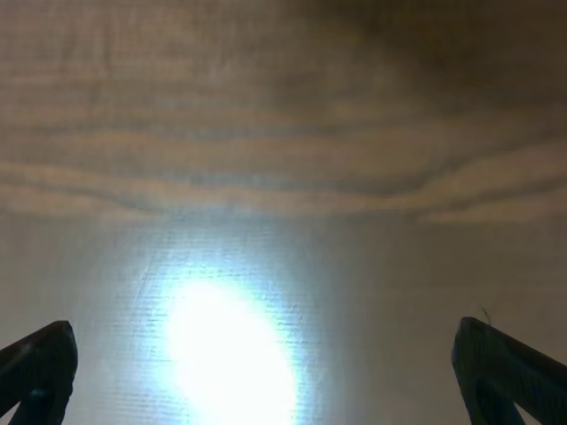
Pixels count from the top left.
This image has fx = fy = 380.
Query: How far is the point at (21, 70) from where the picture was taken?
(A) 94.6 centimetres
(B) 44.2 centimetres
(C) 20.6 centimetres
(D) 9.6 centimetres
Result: C
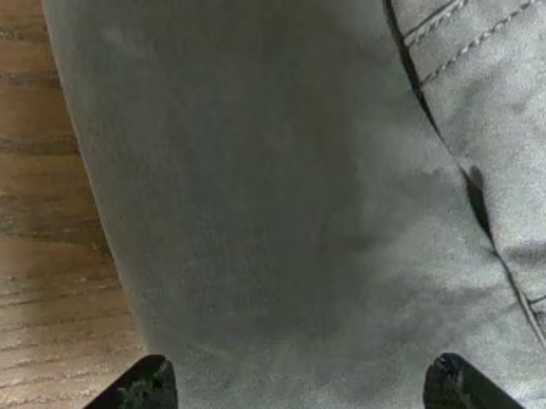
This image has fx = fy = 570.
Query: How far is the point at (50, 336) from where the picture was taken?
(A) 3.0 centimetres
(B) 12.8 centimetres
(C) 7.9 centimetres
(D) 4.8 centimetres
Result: B
